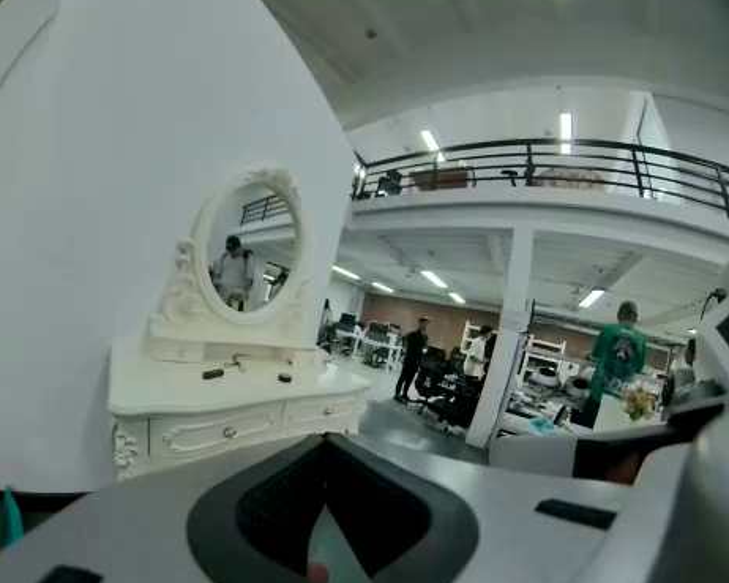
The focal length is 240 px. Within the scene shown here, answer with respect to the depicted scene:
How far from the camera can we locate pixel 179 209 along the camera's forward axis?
0.682m

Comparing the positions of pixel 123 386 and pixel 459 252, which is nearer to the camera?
pixel 123 386

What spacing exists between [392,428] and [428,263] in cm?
328.3

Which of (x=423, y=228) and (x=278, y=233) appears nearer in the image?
(x=278, y=233)

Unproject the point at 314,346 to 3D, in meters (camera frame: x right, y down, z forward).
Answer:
(-0.247, 0.279, 1.158)

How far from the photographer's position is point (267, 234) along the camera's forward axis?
3.433 ft

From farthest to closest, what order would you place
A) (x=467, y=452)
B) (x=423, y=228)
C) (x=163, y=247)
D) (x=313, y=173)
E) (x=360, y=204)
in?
(x=360, y=204) > (x=423, y=228) > (x=467, y=452) > (x=313, y=173) > (x=163, y=247)

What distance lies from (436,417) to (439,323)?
2.728 meters

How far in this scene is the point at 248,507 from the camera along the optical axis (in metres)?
0.047

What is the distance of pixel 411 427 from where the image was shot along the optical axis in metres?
2.743

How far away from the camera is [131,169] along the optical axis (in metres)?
0.526

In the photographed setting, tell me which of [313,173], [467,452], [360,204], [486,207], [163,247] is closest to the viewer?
[163,247]

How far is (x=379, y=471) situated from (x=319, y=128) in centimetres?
149.6

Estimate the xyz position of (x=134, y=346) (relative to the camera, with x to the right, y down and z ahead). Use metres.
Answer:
(-0.779, 0.178, 0.578)

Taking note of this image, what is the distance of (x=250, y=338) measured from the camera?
34.72 inches

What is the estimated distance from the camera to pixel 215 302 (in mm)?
818

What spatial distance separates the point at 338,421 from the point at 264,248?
836 mm

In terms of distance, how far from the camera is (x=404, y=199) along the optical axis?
3.245m

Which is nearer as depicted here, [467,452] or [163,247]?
[163,247]

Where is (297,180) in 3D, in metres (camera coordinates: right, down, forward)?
(-0.318, -0.556, 1.109)

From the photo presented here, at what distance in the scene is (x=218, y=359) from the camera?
777mm

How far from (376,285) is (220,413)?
490.7cm

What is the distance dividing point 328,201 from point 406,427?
268.7 cm
